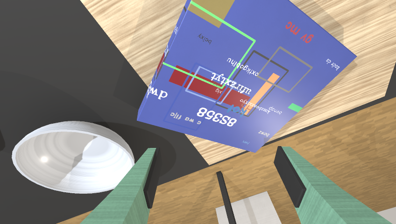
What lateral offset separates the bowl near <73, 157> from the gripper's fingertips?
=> 18.8 centimeters to the left
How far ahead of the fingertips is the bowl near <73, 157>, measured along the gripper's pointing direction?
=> 10.9 centimeters
